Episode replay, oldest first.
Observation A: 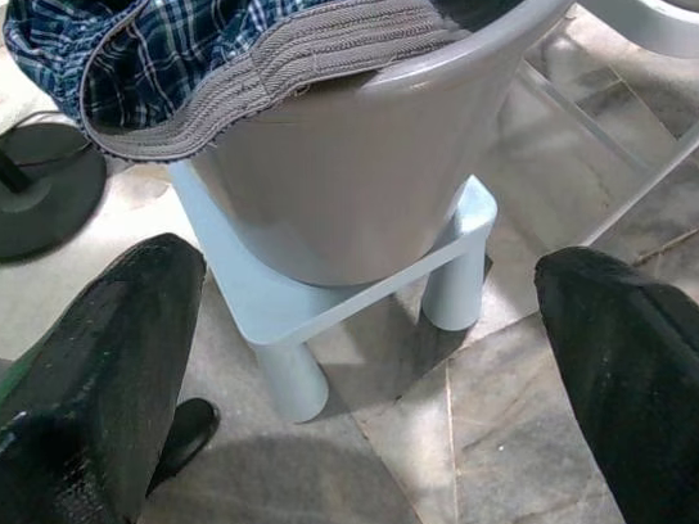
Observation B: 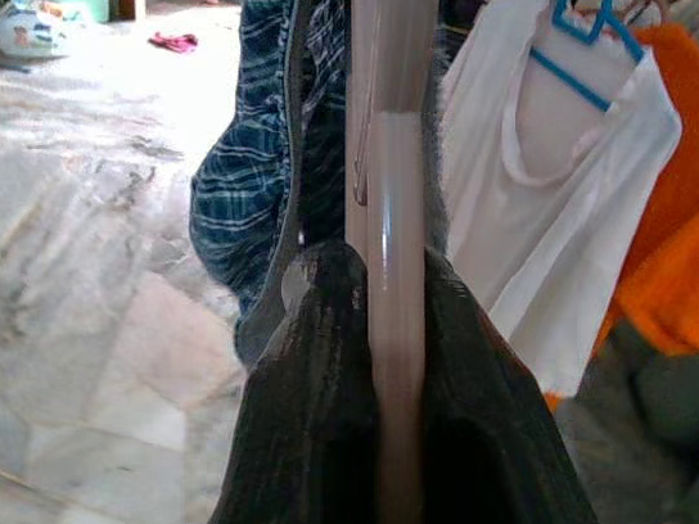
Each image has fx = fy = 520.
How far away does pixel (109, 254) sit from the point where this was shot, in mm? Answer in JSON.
{"estimate_mm": 1150}

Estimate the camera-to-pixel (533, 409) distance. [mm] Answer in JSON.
{"estimate_mm": 61}

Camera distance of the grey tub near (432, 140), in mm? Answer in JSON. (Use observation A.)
{"estimate_mm": 293}

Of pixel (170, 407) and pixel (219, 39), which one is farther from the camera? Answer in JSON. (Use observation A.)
{"estimate": "pixel (219, 39)"}

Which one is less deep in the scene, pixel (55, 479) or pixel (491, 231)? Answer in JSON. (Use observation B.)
{"estimate": "pixel (491, 231)"}

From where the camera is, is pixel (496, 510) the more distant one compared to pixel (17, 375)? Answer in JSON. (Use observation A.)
{"estimate": true}

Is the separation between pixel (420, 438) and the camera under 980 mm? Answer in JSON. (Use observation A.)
{"estimate": true}

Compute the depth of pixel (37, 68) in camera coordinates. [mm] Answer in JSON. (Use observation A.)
{"estimate_mm": 225}

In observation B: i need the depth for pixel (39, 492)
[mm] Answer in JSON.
{"estimate_mm": 775}

